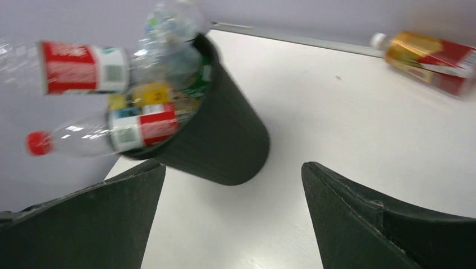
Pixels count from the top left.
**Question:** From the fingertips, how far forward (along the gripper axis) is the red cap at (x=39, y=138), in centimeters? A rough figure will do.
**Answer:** 11

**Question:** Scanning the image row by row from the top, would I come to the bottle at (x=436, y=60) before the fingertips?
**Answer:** yes

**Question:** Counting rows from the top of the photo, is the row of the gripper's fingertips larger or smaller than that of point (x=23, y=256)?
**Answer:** smaller

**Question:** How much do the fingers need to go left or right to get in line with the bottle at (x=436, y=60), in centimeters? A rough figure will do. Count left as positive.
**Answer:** -33

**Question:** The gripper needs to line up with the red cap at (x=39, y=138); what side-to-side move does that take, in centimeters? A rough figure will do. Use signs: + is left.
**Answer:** 25

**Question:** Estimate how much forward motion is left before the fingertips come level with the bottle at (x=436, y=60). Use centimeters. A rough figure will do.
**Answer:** 26

